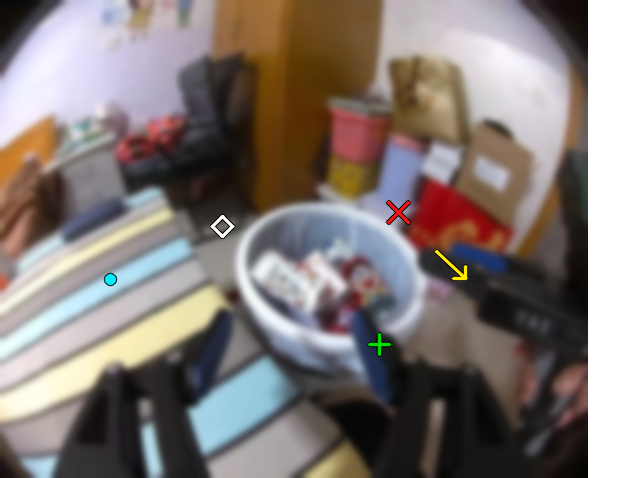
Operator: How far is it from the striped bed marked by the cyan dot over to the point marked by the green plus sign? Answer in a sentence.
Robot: The direct distance between the striped bed marked by the cyan dot and the point marked by the green plus sign works out to 12 inches.
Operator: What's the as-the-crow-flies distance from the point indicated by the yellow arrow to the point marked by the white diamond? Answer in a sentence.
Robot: The 3D distance between the point indicated by the yellow arrow and the point marked by the white diamond comes to 44 inches.
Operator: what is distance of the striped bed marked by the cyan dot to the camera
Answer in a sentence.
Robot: The picture puts the striped bed marked by the cyan dot at a depth of 9 inches.
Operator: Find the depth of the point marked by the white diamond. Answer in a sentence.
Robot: The distance between the lens and the point marked by the white diamond is 44 inches.
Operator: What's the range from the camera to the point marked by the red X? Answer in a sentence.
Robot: The camera sees the point marked by the red X at a depth of 32 inches.
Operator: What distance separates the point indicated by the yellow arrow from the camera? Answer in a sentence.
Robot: Looking through the camera, the point indicated by the yellow arrow is about 4 inches away.
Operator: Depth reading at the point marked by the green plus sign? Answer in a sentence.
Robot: From the viewpoint of this photo, the point marked by the green plus sign is 3 inches away.
